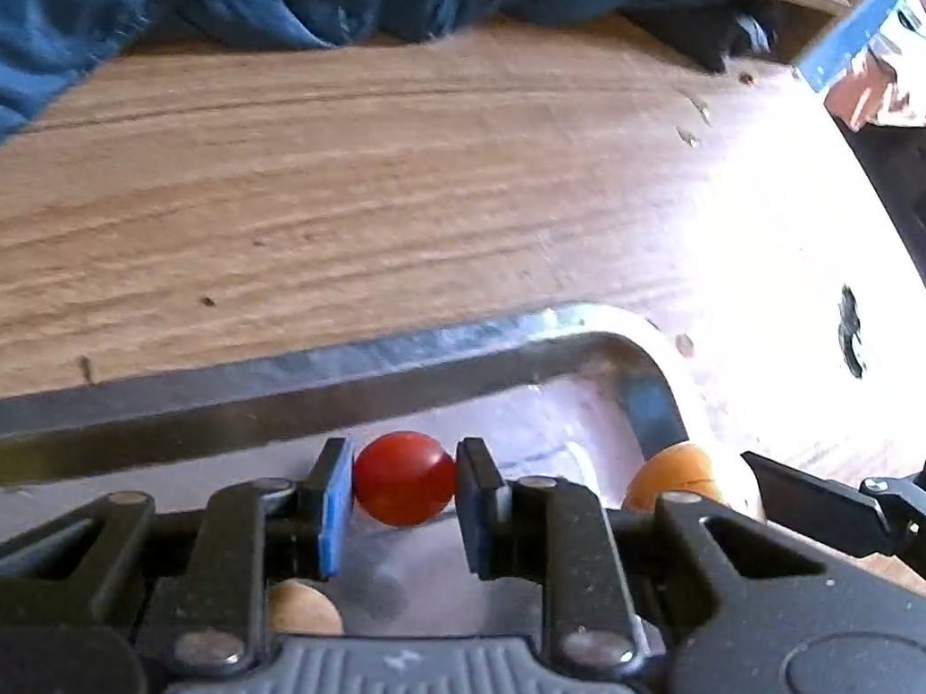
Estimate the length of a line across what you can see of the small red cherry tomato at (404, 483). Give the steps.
Physical size: about 2.3 cm
Edge pixels: (404, 430), (404, 527)
Size in the image = 527 - 430 = 97 px
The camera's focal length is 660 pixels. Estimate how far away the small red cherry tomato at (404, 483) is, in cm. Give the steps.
Distance from the camera = focal length * physical size / size in the image = 660 * 2.3 / 97 = 15.6 cm
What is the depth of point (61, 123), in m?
0.20
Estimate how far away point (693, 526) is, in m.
0.08
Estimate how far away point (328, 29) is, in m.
0.24
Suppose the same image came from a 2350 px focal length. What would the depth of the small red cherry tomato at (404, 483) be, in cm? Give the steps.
Distance from the camera = focal length * physical size / size in the image = 2350 * 2.3 / 97 = 55.7 cm
